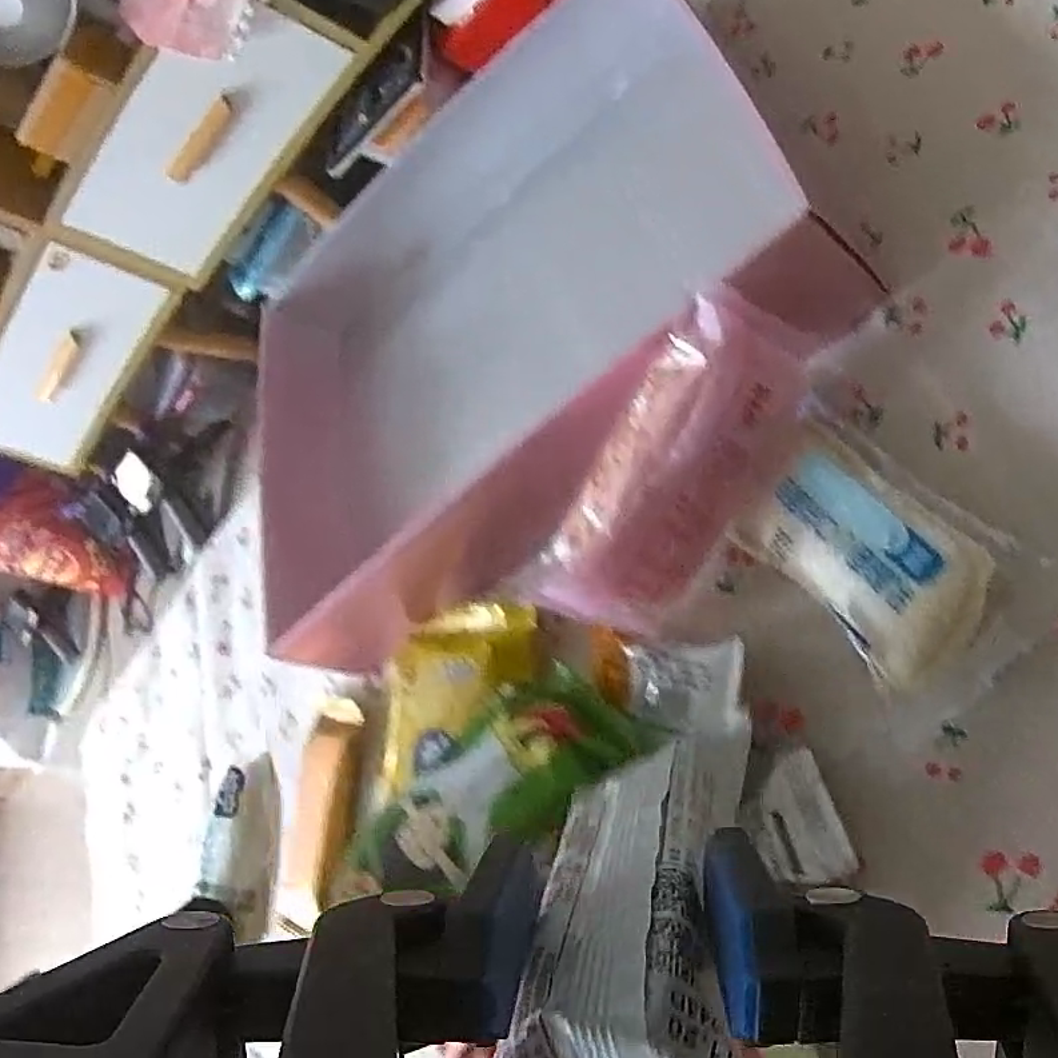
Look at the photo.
Operator: From the camera's view, to catch the white-blue bread packet at pixel [885, 561] before it topples sideways into the pink packet at pixel [685, 467], put the support on its left or right side?
Robot: Left
Operator: If the image were flipped horizontally, which would be further left, the white-blue bread packet at pixel [885, 561] or the pink packet at pixel [685, 467]?
Robot: The white-blue bread packet
